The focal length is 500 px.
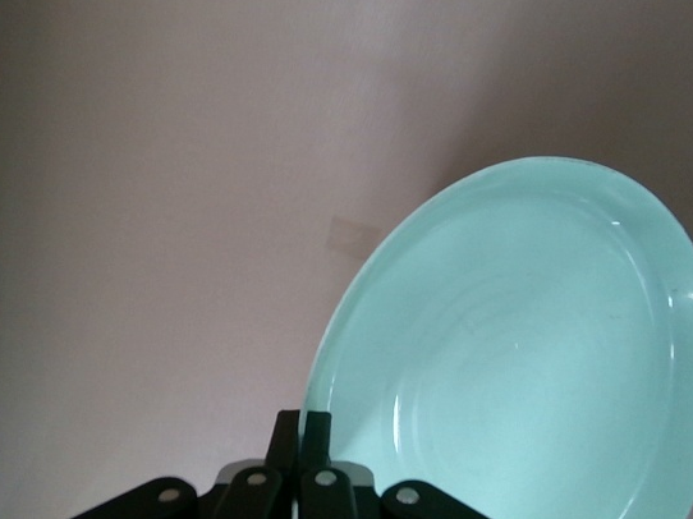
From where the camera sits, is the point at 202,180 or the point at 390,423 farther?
the point at 202,180

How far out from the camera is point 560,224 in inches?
6.70

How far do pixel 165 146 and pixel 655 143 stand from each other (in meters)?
0.26

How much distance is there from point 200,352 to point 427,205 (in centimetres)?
25.8

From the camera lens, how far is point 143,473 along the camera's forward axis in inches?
17.02

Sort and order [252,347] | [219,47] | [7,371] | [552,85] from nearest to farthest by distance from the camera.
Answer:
[552,85], [219,47], [252,347], [7,371]

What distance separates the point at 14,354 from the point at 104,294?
124mm

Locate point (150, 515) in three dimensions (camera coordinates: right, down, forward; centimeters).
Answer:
(-4.1, 5.3, 10.1)

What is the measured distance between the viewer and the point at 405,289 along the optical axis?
16.2 centimetres

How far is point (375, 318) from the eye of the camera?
0.16 metres

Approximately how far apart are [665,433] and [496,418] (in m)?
0.07

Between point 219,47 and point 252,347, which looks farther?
point 252,347

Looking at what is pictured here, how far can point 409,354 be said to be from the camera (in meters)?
0.17

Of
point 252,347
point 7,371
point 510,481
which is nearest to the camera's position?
point 510,481

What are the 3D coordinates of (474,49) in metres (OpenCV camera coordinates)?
(0.061, -0.100, 0.234)

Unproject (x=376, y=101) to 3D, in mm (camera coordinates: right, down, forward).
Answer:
(15, -81, 254)

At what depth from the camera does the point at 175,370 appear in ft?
1.21

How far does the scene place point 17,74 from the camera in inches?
11.41

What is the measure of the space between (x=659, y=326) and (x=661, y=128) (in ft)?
0.33

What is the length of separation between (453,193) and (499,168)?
16 mm

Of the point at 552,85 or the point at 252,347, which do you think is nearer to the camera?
the point at 552,85

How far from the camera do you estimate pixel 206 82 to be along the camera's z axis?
26.8 cm

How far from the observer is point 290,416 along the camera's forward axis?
0.15 metres
